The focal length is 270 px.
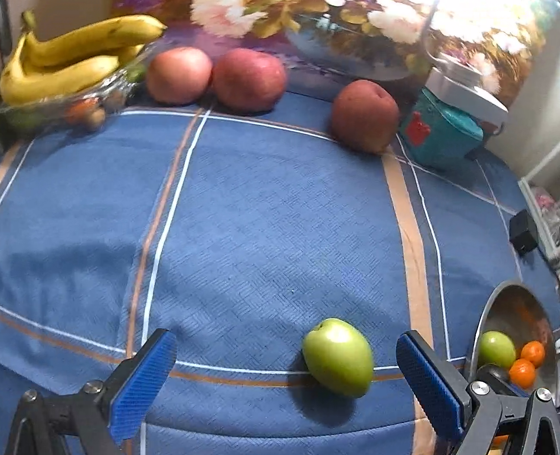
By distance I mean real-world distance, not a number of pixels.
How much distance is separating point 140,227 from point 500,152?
26.48 inches

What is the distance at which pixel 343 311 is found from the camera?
175mm

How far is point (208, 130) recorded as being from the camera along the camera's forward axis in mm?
235

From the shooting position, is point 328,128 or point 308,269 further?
point 328,128

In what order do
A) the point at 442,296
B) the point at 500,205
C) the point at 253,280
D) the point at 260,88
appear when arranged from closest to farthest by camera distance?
1. the point at 253,280
2. the point at 442,296
3. the point at 260,88
4. the point at 500,205

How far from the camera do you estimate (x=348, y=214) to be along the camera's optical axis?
0.219m

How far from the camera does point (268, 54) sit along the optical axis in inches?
10.63

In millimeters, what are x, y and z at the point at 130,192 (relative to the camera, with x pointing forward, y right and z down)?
(185, -119, -30)

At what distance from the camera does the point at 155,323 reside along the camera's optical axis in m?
0.144

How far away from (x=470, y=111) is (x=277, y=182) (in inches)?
10.04

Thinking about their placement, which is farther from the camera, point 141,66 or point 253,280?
point 141,66

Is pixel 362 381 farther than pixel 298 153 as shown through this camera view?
No

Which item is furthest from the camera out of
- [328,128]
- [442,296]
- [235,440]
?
[328,128]

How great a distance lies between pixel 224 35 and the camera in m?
0.248

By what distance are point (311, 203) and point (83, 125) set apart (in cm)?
24.3

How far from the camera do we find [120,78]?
18.6 centimetres

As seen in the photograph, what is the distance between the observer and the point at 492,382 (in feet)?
0.324

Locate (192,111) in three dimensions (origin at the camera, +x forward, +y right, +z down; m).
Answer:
(0.247, -0.090, -0.123)

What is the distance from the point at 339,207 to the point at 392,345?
121mm

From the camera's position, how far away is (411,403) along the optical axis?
0.487 feet

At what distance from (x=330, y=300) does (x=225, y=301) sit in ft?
0.236

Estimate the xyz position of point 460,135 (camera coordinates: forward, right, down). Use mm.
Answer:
(248, 211, -115)

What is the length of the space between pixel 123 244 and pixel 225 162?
10.8 cm
